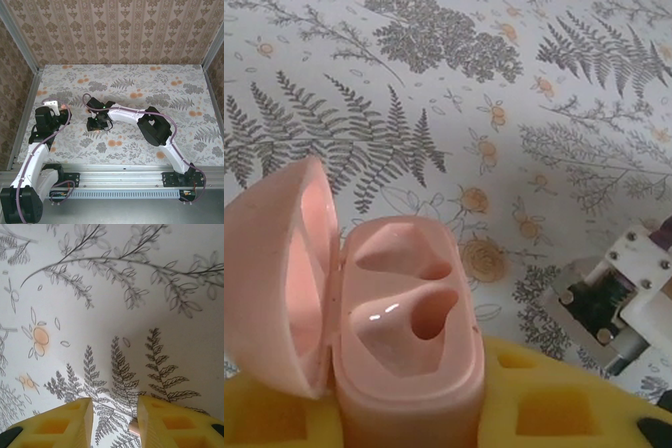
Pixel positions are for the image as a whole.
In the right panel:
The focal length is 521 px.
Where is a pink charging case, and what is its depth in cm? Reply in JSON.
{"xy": [403, 320], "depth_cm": 7.6}
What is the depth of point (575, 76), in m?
0.43
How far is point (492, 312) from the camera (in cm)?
28.6
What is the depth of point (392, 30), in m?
0.38
